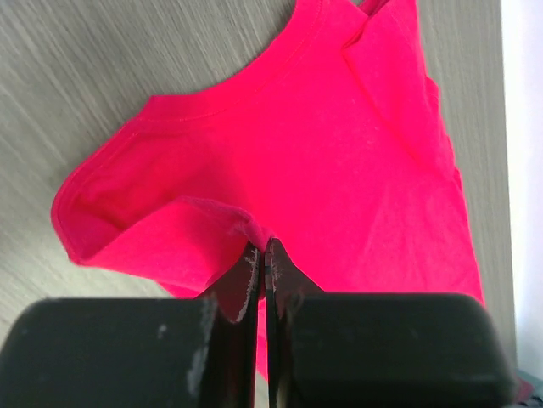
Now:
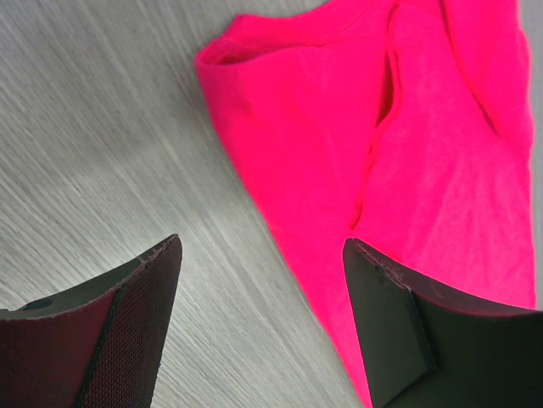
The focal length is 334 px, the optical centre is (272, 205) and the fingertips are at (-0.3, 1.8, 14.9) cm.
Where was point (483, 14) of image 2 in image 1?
[390, 70]
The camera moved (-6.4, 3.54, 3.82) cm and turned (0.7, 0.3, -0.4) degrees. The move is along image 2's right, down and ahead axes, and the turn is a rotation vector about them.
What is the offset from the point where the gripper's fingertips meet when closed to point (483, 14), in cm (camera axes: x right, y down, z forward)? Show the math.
Match in image 1: (390, 70)
Lens distortion: small
With the camera's turn undone = (390, 70) rotated by (-0.7, -0.3, 0.4) degrees = (388, 76)
Disparity in x = 388 − 483 = -95 px
Pixels from centre = 388 − 272 = 116 px
Depth = (focal length × move right − pixels from centre × move ahead) / disparity = (334 × (-6.4) − 116 × 3.82) / (-95) = (-2137.6 − 443.12) / (-95) = -2580.72 / (-95) = 27.2 cm
Right of the camera ≈ 17.4 cm
Down from the camera ≈ -15.7 cm
From the fingertips = (right, down, depth) − fingertips = (17.4, -15.7, 27.2) − (-0.3, 1.8, 14.9) = (17.7, -17.5, 12.3) cm
Between the fingers? no
